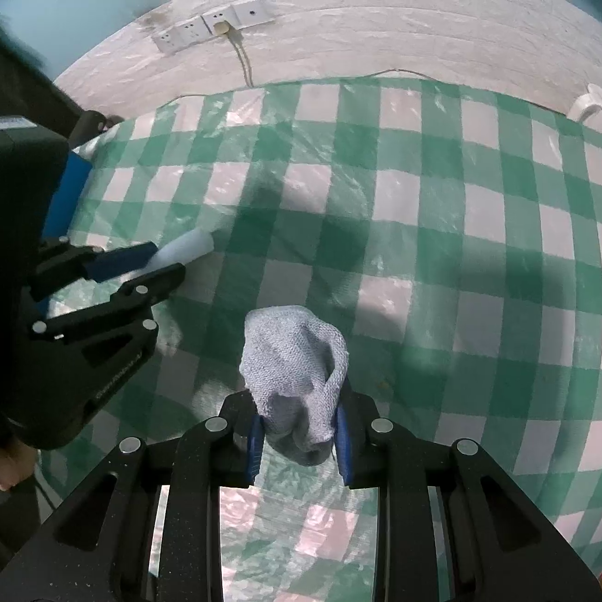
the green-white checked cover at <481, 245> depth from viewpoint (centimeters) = 14.6
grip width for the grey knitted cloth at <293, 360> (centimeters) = 3.3
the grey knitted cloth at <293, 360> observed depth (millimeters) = 92
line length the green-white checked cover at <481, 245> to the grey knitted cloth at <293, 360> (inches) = 5.3
